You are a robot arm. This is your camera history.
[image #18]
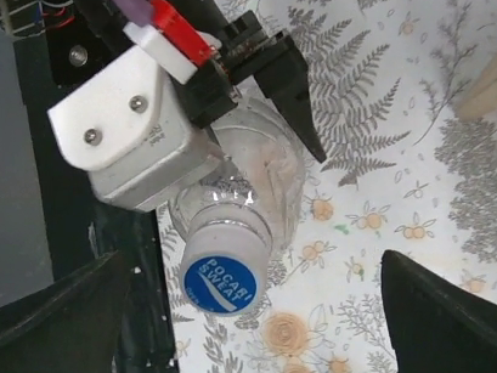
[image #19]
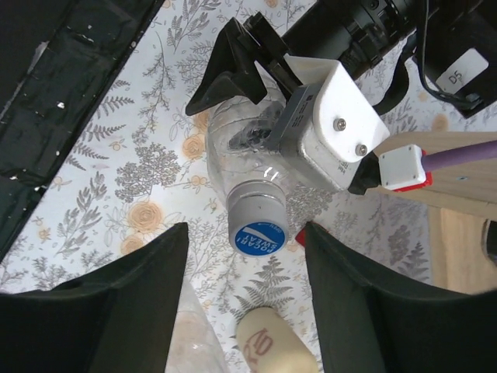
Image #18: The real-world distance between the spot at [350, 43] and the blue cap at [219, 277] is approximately 0.294 meters.
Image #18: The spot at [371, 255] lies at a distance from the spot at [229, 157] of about 0.245 meters.
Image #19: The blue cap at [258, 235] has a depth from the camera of 0.144 meters.
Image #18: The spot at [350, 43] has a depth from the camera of 0.393 meters.
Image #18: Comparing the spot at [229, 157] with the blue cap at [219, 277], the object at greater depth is the spot at [229, 157].
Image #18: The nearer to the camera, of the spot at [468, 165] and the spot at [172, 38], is the spot at [172, 38].
